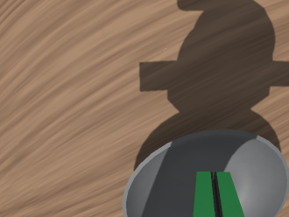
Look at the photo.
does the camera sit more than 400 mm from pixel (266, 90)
no
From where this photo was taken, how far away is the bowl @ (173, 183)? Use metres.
It's roughly 0.180 m from the lens.
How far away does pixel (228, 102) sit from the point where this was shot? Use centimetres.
Pixel (228, 102) sits about 16.0 cm away.
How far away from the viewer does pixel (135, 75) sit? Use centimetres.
About 15.8 cm from the camera.
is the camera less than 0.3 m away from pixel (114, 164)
yes
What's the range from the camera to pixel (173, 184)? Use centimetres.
Roughly 18.1 cm from the viewpoint.
